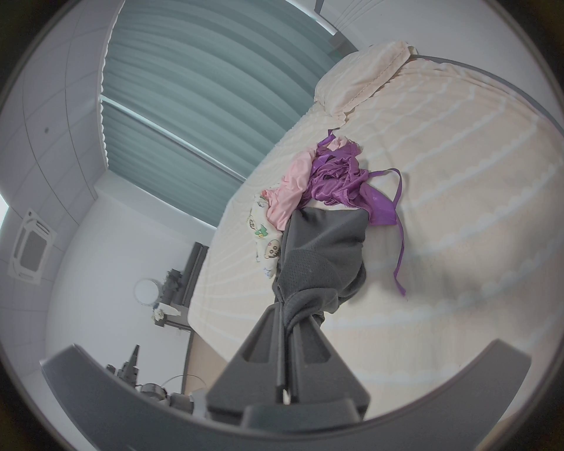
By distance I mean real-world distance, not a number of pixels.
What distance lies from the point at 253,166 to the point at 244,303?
1.69 metres

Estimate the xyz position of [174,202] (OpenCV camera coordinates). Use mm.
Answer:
(-2037, -446, 2523)

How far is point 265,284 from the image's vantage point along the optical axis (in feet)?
1.37

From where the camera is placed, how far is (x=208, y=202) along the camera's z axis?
97.13 inches

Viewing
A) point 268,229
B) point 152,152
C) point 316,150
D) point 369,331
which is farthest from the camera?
point 152,152

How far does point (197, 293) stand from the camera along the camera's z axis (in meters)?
1.13

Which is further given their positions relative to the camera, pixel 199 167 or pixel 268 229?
pixel 199 167

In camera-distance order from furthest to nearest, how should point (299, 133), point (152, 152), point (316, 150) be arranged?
point (152, 152) > point (299, 133) > point (316, 150)

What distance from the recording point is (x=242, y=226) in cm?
87.2

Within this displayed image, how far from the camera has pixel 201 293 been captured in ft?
3.39

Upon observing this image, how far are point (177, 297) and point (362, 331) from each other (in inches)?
112.75

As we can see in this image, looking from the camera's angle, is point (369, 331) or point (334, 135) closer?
point (369, 331)

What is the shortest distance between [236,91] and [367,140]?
1432 mm

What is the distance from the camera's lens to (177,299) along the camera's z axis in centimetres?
208.2

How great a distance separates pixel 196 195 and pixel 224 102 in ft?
5.26

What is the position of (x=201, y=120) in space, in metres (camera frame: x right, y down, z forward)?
(-0.864, -1.138, 1.329)

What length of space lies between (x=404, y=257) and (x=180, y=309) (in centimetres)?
304.6

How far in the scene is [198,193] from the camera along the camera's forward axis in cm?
231.2

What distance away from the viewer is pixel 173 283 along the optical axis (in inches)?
83.08

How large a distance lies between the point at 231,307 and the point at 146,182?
2.97m

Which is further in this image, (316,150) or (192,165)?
(192,165)

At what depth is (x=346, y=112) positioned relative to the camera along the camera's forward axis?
0.43 m

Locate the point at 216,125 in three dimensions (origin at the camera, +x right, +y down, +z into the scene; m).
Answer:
(-0.696, -1.080, 1.387)
